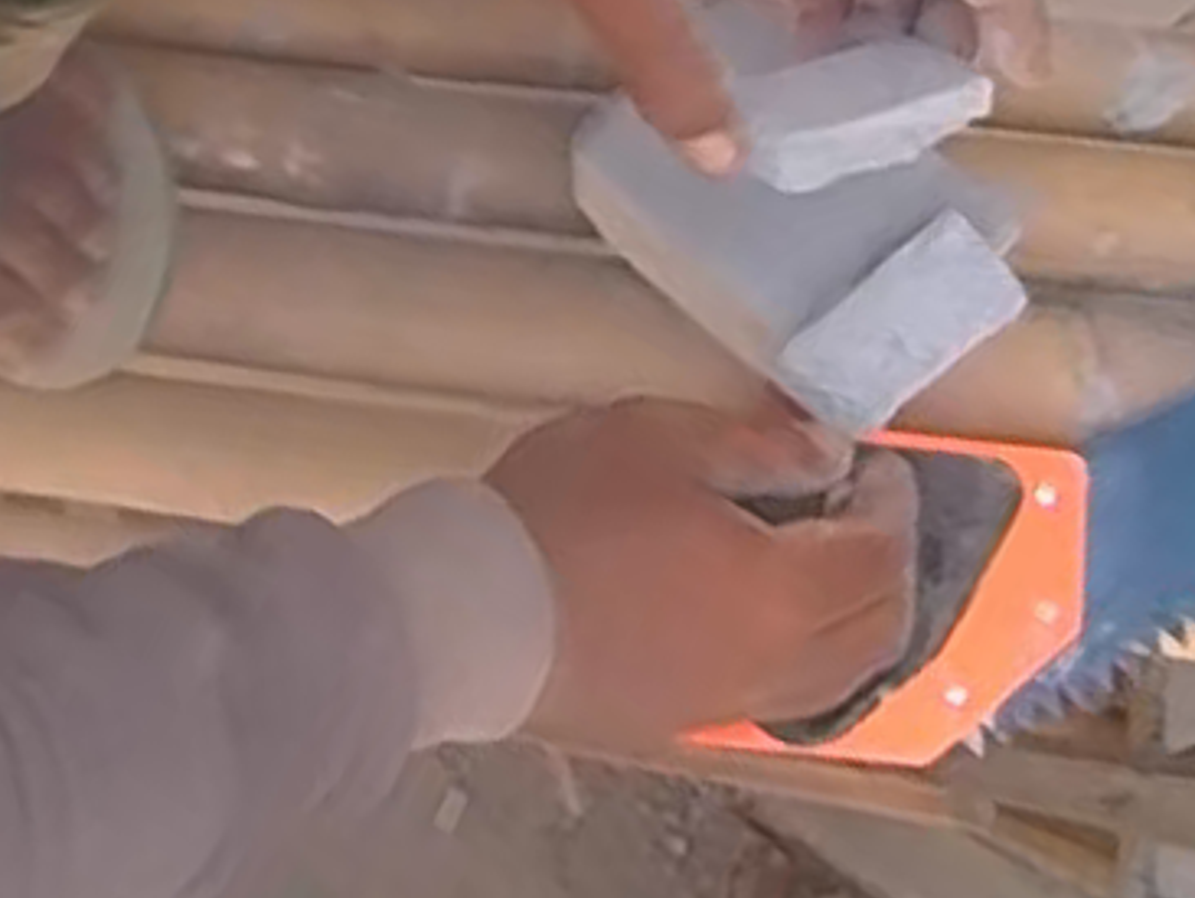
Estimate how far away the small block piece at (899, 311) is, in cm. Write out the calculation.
Endpoints: (804, 409), (1002, 249)
True span: about 8.0 cm
Span in the image = sqrt((1002 - 804)^2 + (409 - 249)^2) = 255 px
Focal length: about 1860 px
Depth = focal length * true span / span in the image = 1860 * 8.0 / 255 = 58.4 cm
